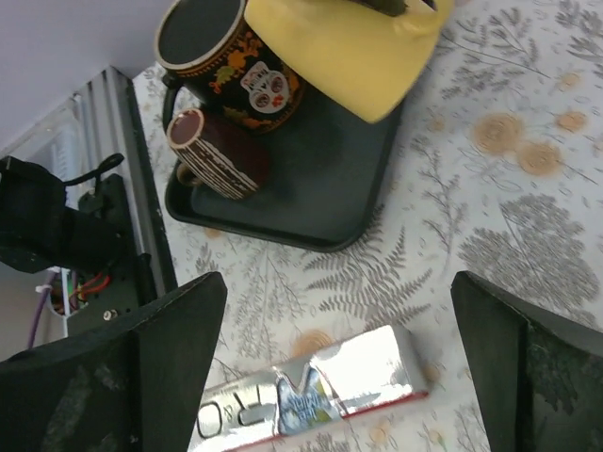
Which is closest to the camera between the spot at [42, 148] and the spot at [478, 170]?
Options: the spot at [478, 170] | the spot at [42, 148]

the spot at [478, 170]

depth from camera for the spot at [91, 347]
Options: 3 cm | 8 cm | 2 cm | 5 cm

8 cm

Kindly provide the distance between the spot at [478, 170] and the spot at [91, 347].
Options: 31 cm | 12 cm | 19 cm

31 cm

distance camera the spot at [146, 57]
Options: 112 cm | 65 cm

65 cm

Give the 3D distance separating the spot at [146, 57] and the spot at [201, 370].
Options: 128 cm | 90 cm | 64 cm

64 cm

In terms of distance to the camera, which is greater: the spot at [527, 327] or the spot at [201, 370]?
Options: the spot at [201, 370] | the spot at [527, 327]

the spot at [201, 370]

